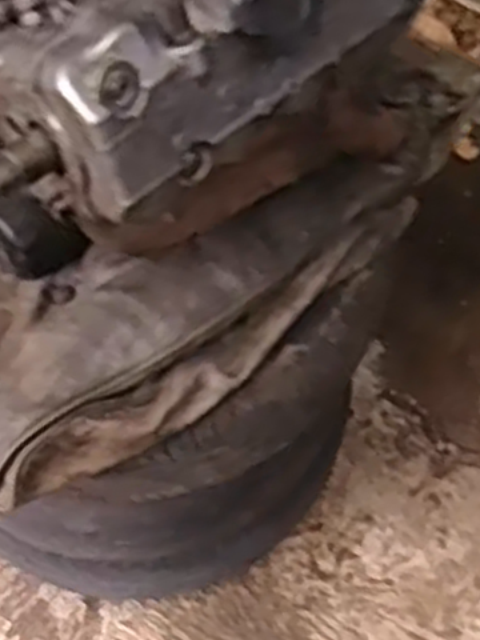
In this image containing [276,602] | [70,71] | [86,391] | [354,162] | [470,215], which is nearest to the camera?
[70,71]

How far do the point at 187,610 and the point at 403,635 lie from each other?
286 millimetres

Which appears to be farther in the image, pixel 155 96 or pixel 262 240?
pixel 262 240

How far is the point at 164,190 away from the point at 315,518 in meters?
0.78

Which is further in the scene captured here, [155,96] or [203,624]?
[203,624]

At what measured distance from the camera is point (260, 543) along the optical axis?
4.242ft

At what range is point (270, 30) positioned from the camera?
728 mm

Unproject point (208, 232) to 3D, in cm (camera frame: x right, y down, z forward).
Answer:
(-2.9, -7.6, 94.1)

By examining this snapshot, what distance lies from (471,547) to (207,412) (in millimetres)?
618

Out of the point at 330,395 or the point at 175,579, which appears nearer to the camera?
the point at 330,395

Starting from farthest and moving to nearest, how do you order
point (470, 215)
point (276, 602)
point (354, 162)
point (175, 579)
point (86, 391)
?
point (470, 215)
point (276, 602)
point (175, 579)
point (354, 162)
point (86, 391)

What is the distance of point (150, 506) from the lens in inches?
40.95

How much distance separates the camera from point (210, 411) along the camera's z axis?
3.062 ft

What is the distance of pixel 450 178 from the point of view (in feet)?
5.45

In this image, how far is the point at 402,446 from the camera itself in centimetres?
146.3

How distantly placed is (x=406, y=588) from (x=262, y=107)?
2.680 feet

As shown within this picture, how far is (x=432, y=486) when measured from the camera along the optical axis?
56.51 inches

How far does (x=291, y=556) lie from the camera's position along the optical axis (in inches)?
54.91

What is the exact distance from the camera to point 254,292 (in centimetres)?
92.4

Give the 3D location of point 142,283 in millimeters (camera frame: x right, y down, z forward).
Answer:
(-86, -31, 912)

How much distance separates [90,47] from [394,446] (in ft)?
2.95

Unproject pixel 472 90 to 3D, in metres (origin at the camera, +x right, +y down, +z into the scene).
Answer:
(0.220, -0.215, 1.060)
